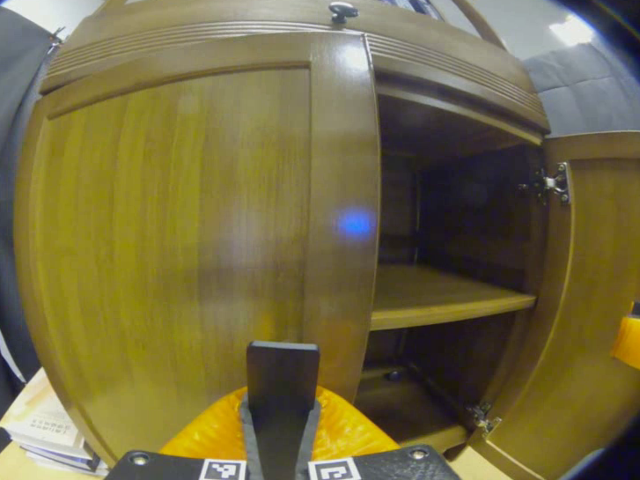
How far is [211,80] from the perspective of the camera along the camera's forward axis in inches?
4.95

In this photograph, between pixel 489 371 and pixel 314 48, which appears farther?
pixel 489 371

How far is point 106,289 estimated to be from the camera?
135 millimetres

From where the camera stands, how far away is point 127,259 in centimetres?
13.3

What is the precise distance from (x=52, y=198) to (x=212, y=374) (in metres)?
0.18

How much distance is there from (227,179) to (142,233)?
0.06m

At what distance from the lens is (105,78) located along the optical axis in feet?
0.38

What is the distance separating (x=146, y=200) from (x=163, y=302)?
0.219 feet

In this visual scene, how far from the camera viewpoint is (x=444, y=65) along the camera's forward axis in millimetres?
218

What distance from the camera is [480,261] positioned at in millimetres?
415

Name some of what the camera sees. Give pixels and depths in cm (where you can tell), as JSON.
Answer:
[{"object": "wooden shelf", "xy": [434, 295], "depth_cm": 32.0}, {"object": "shoe cabinet", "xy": [276, 14]}]

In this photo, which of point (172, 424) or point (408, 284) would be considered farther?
point (408, 284)

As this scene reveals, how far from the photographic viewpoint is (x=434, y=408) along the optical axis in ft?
1.40

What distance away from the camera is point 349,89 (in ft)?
0.42

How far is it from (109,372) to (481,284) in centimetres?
47.2

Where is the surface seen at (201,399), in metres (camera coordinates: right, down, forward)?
(-0.074, 0.120, 0.145)

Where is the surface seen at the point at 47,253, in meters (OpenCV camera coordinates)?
(-0.191, 0.008, 0.129)
